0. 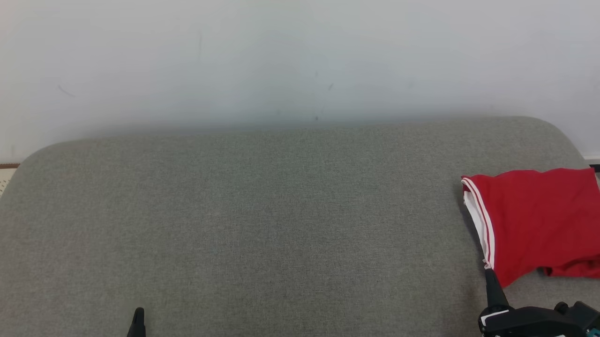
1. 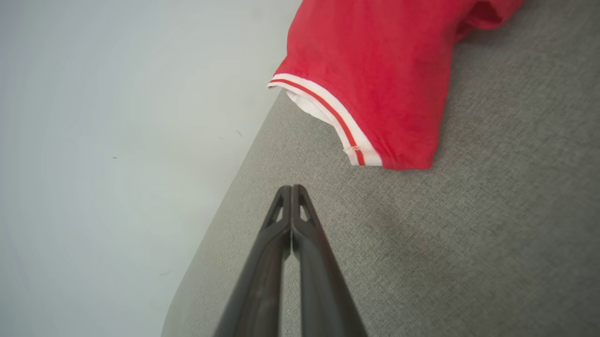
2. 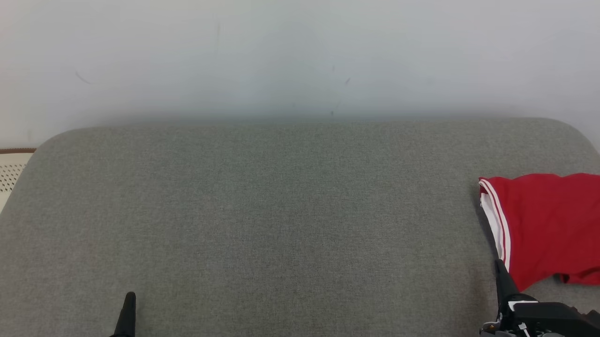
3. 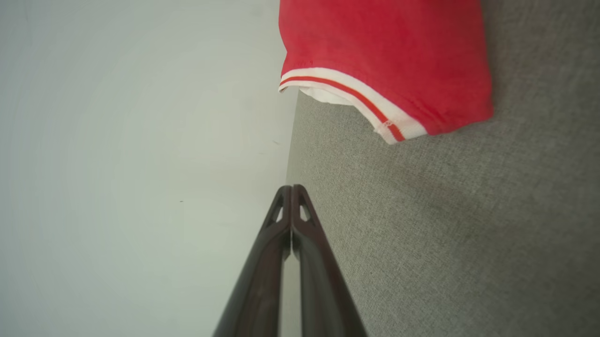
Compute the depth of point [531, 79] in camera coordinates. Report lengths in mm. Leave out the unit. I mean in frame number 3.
84

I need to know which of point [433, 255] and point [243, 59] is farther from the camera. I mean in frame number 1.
point [243, 59]

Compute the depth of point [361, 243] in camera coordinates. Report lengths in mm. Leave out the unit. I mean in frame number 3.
168

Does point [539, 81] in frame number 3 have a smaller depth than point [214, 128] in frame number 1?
Yes

